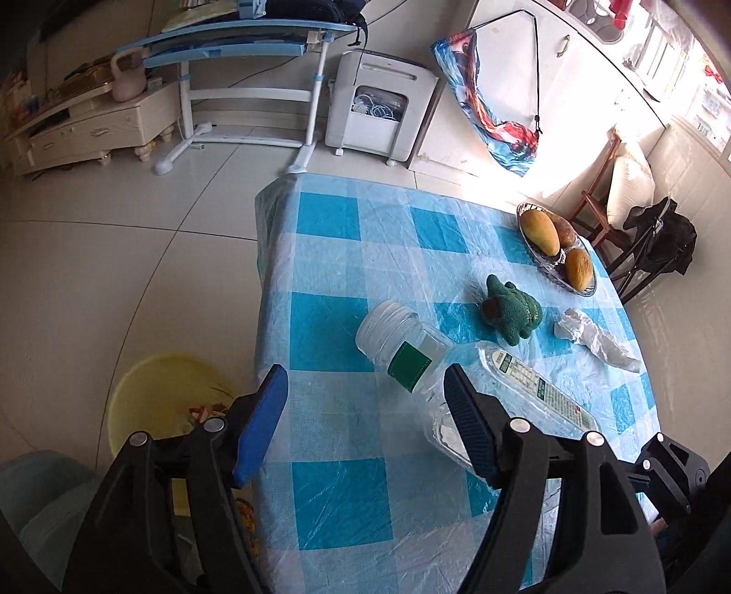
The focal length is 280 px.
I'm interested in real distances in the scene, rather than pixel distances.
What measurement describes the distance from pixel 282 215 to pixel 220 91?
108.3 cm

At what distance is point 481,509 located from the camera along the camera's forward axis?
13.8 cm

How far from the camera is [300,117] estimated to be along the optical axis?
1112 millimetres

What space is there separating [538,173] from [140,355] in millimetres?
1611

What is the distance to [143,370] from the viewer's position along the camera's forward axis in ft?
0.936

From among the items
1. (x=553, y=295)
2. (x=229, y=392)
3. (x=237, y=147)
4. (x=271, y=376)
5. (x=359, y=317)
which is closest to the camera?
(x=271, y=376)

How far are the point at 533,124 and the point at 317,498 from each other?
129.4 cm

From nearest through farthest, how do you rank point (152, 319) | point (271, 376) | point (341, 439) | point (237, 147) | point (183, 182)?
point (271, 376) < point (341, 439) < point (152, 319) < point (183, 182) < point (237, 147)

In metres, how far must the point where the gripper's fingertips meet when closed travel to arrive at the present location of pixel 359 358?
0.052

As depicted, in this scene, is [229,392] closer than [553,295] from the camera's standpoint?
No

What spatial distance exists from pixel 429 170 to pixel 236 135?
0.903 m

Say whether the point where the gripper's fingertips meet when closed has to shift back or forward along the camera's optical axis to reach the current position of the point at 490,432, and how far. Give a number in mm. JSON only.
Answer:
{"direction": "back", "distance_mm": 59}

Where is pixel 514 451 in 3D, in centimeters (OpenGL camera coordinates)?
(4.3, -4.5, -6.4)

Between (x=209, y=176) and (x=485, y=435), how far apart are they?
1.122m

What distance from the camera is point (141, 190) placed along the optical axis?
0.770m

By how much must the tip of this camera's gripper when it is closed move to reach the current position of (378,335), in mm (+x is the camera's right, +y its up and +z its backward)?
(9, 13, -27)

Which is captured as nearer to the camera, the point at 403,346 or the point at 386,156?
the point at 403,346

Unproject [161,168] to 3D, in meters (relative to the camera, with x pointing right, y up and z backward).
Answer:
(-0.805, 0.509, -0.823)

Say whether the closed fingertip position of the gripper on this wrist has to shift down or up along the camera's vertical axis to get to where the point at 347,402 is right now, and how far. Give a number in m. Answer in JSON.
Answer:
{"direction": "down", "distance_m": 0.030}

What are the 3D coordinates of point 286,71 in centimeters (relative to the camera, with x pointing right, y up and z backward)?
(-33.3, 97.0, -89.6)

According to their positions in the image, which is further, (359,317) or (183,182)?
(183,182)

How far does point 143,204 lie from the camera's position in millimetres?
736

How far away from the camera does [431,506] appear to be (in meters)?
0.136

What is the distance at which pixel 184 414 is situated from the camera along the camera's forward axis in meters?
0.412

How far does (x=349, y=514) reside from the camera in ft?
0.410

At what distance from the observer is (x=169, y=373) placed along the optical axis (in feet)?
1.074

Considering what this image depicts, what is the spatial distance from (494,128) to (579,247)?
806mm
